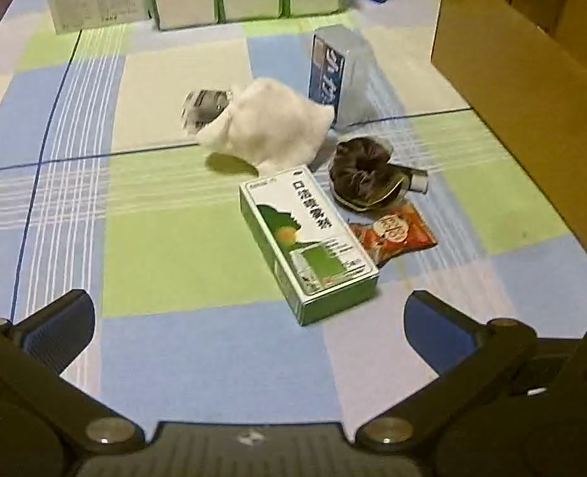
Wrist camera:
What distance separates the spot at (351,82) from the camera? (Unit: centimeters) 40.2 centimeters.
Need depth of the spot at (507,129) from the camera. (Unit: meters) 0.427 meters.
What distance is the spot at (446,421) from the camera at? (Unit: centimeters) 6.8 centimeters.
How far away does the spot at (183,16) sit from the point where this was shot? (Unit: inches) 21.2 inches.
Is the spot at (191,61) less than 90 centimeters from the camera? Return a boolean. True
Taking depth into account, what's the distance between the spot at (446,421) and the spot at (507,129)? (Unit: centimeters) 42.5 centimeters.
